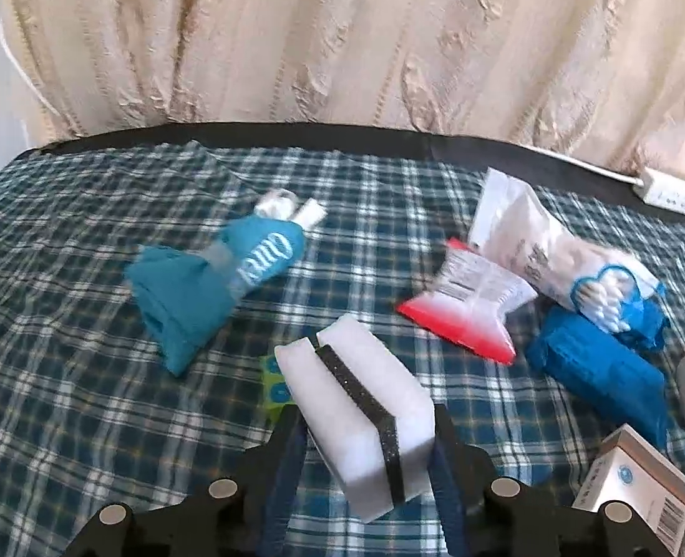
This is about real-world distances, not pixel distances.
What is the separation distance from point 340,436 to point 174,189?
11.44 inches

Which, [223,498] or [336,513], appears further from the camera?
[336,513]

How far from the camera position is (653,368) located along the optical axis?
6.62 inches

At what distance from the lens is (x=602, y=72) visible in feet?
1.090

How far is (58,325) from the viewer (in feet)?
0.628

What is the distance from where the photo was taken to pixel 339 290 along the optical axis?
230 mm

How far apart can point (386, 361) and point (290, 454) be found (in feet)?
0.121

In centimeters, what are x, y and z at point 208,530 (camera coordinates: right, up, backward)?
(-2.7, -4.7, -5.9)

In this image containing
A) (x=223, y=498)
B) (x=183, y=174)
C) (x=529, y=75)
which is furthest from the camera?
(x=529, y=75)

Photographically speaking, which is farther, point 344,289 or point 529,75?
point 529,75

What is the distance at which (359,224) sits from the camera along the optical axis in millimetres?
282

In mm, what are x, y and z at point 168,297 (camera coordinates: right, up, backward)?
(-82, -8, -169)

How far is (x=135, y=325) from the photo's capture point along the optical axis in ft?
0.652

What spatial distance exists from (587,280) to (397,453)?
0.535 ft

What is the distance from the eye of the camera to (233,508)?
0.222 ft

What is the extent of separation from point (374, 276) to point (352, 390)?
14.8 centimetres

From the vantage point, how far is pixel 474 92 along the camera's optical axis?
38.8 cm

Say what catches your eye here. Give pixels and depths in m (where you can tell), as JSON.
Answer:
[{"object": "cotton swab bag", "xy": [565, 264], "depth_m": 0.200}, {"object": "green block", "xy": [275, 388], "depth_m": 0.162}, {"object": "red-edged pouch", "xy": [465, 307], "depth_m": 0.195}, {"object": "blue checked tablecloth", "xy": [22, 376]}, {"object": "blue tube", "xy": [216, 282], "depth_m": 0.180}]
